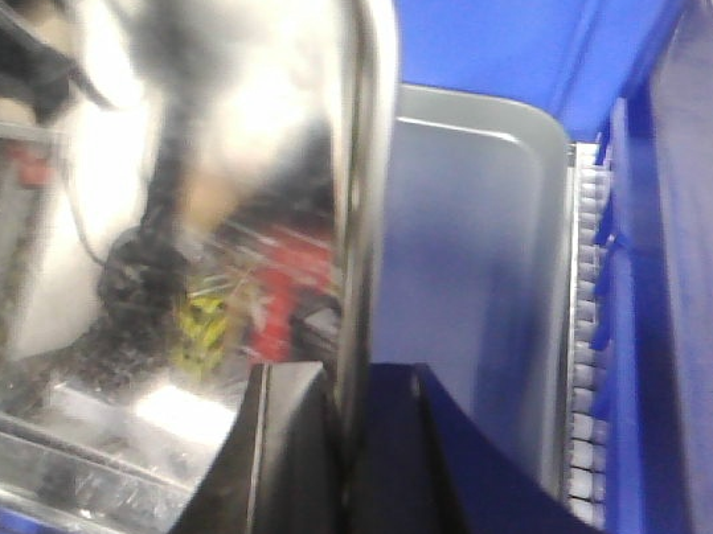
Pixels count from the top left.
Of the spot at (398, 390) and the spot at (40, 29), which is a longer way from the camera? The spot at (40, 29)
How far off is the spot at (236, 344) from whoever took this picture? (in m) 0.177 metres
what is distance of the spot at (419, 327) to the camera
(in m) 0.271 metres
